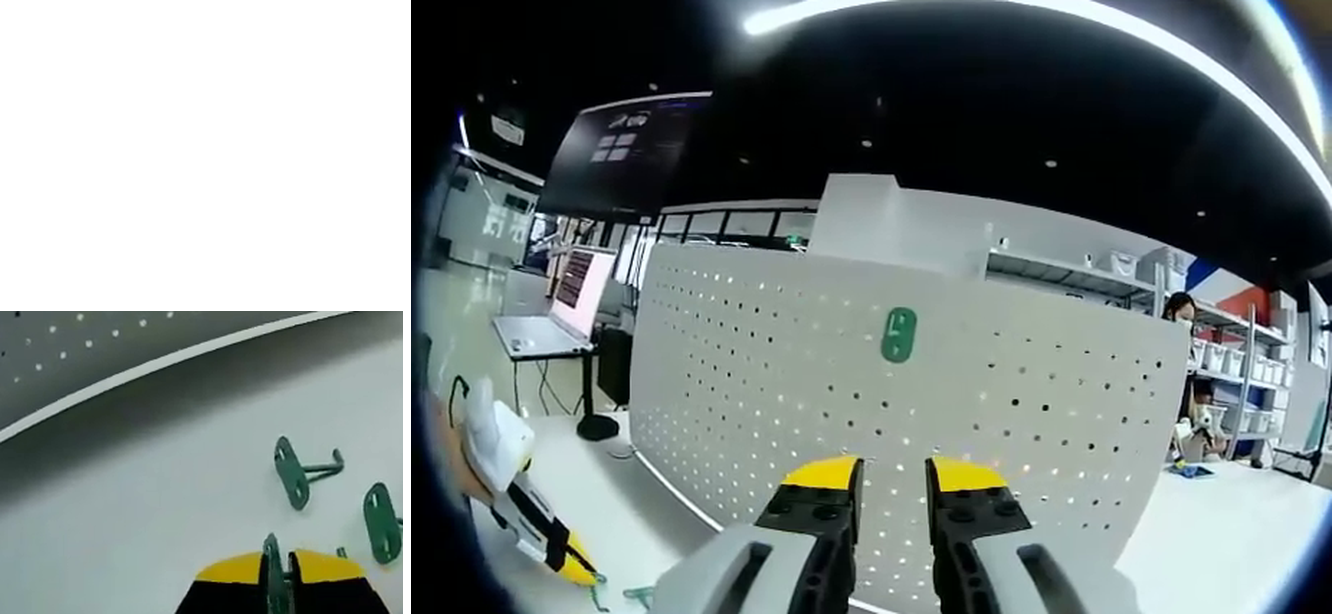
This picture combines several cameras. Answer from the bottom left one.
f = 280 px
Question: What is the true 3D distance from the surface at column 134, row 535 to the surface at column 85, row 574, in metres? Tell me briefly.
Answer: About 0.041 meters, straight-line.

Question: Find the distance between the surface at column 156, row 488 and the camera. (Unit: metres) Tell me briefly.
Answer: Close to 0.180 meters.

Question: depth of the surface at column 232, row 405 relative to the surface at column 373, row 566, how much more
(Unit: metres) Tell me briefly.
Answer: Approximately 0.094 meters.

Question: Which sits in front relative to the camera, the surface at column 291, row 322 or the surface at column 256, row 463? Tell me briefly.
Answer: The surface at column 256, row 463 is closer to the camera.

